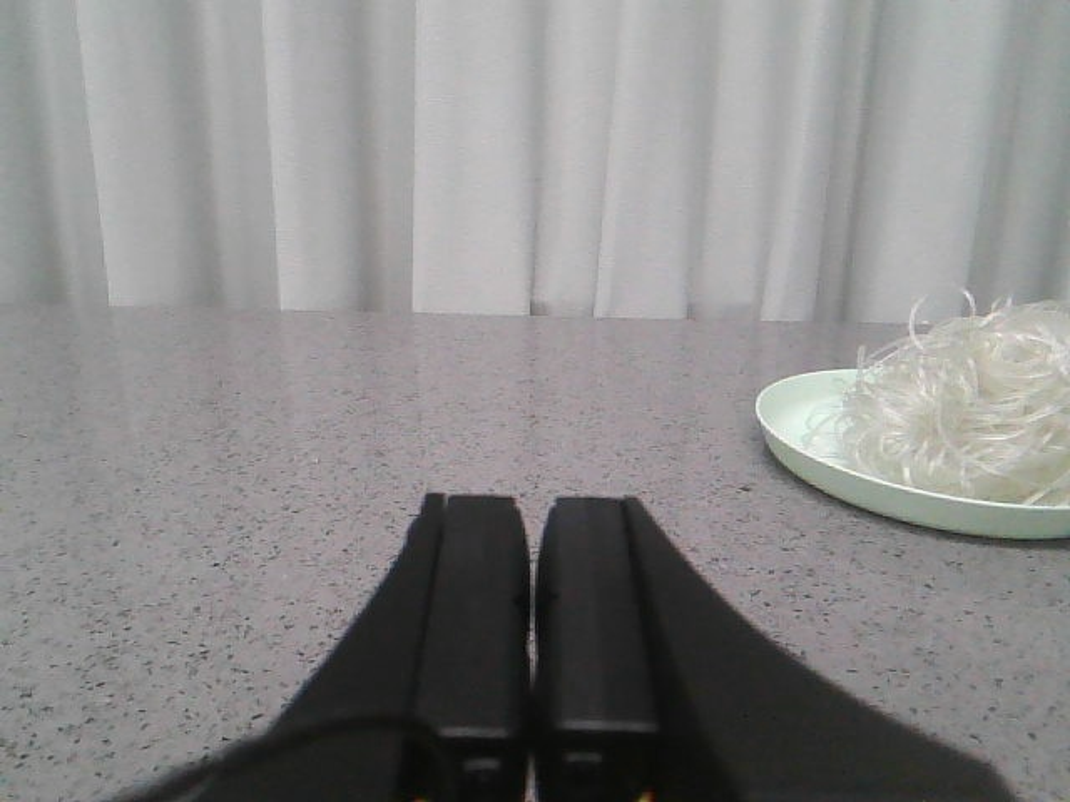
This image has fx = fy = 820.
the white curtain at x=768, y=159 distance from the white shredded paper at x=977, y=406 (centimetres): 37.9
